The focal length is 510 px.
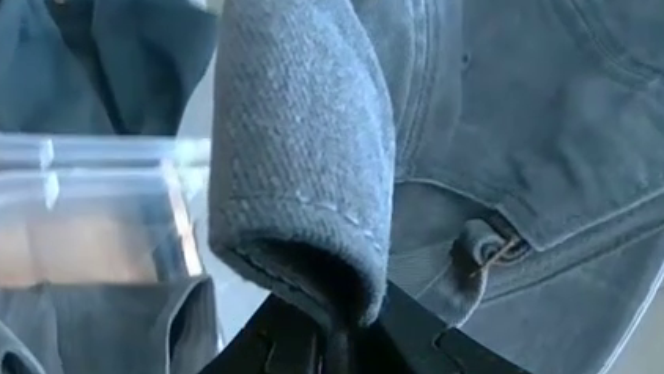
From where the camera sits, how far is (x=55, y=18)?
0.340 meters

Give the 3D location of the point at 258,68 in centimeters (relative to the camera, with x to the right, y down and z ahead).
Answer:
(-1.2, -1.9, 8.3)

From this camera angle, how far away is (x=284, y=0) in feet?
0.296

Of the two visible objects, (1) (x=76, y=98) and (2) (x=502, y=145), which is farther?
(1) (x=76, y=98)

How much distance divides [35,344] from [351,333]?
1.080ft

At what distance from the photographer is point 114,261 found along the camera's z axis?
401mm

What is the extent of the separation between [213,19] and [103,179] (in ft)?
0.490

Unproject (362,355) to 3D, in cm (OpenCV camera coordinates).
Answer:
(0.5, 2.7, 8.1)

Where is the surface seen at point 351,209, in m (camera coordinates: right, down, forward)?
(0.003, 0.003, 0.077)

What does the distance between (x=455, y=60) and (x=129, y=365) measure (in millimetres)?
286

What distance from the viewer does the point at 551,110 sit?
18.4 centimetres

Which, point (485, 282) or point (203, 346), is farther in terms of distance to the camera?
point (203, 346)

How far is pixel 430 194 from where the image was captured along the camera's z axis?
0.183 m

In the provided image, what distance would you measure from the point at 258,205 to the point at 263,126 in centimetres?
1.3

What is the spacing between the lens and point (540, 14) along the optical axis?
7.23 inches

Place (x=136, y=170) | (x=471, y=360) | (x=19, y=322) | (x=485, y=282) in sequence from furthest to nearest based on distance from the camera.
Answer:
(x=19, y=322), (x=136, y=170), (x=485, y=282), (x=471, y=360)

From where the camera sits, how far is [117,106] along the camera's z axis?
1.224 feet

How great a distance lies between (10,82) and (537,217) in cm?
28.1

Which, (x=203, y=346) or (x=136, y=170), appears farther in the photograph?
(x=203, y=346)

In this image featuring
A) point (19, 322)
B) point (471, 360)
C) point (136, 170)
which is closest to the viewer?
point (471, 360)

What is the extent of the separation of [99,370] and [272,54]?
0.333 meters

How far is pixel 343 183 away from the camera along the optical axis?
0.079m

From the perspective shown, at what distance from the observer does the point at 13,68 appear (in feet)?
0.918
